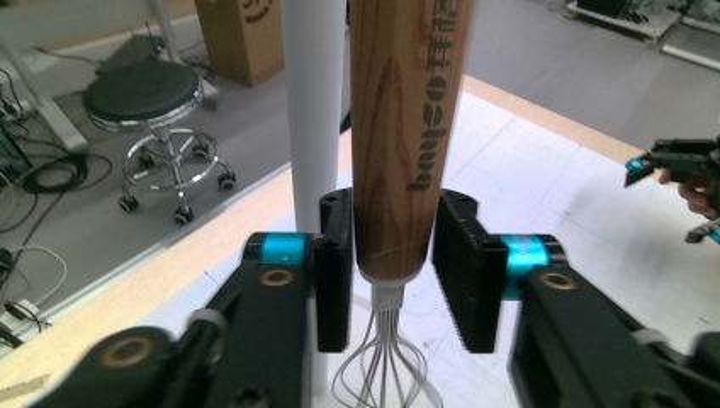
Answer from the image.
* **true distance the spot at pixel 668,238 to the spot at pixel 566,191:** 14.7cm
* **camera range to the spot at pixel 566,191:** 57.6cm
* **extra depth of the spot at pixel 688,46 over the spot at pixel 678,164:** 217.7cm
